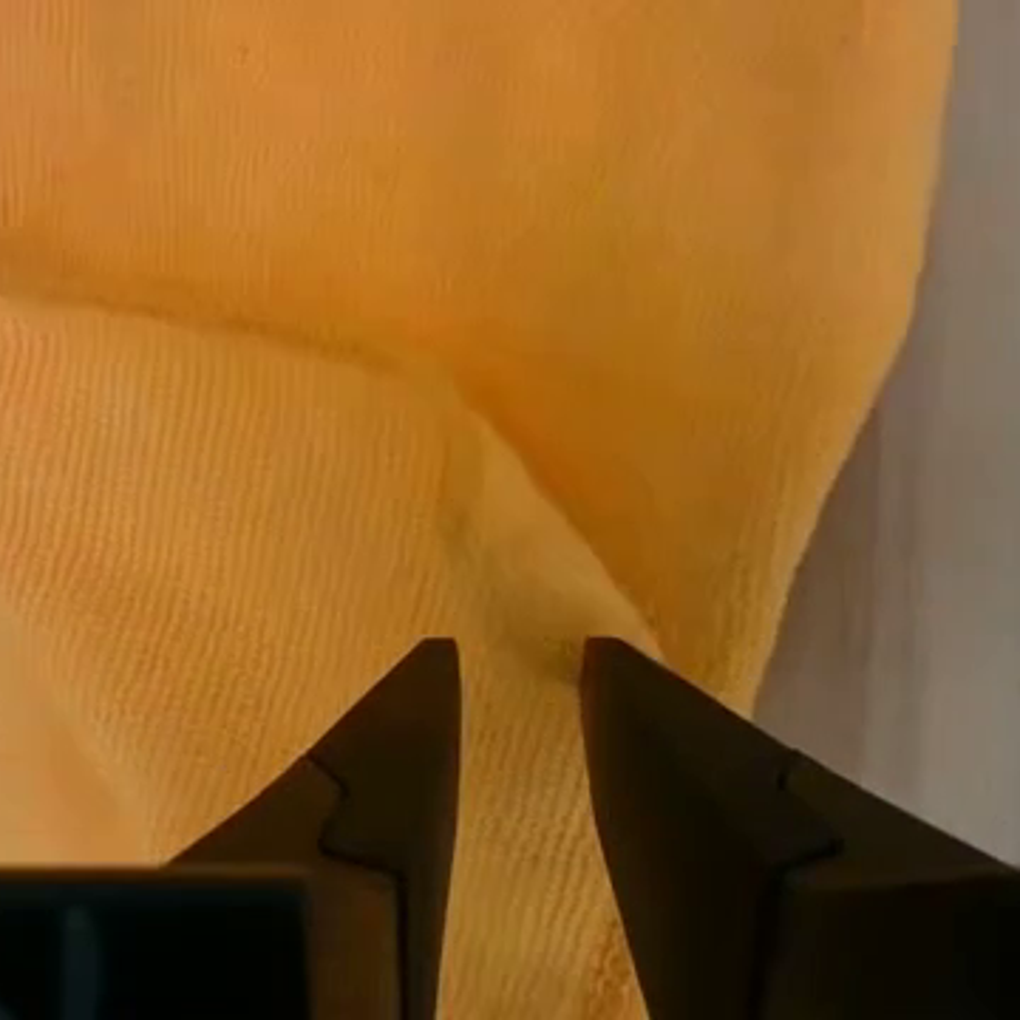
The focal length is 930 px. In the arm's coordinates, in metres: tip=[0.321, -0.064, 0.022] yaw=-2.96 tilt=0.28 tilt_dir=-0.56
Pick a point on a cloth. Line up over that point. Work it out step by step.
Cloth: at (517, 570)
Where the gripper would land: (551, 630)
Gap right in the image ≈ -0.005 m
Gap up in the image ≈ 0.007 m
Image right, in the arm's axes = (cos(yaw), sin(yaw)) = (cos(-2.96), sin(-2.96)) = (-0.984, -0.181)
Image up, in the arm's axes = (-sin(yaw), cos(yaw)) = (0.181, -0.984)
Move = gap right × image right + gap up × image up = -0.005 × (-0.984, -0.181) + 0.007 × (0.181, -0.984) = (0.006, -0.006) m
New position = tip + move = (0.321, -0.064) + (0.006, -0.006) = (0.327, -0.070) m
Length of the move = √(0.006² + (-0.006)²) = 0.008 m
Lined up before the move (within 0.02 m)? 0.008 < 0.02, so yes
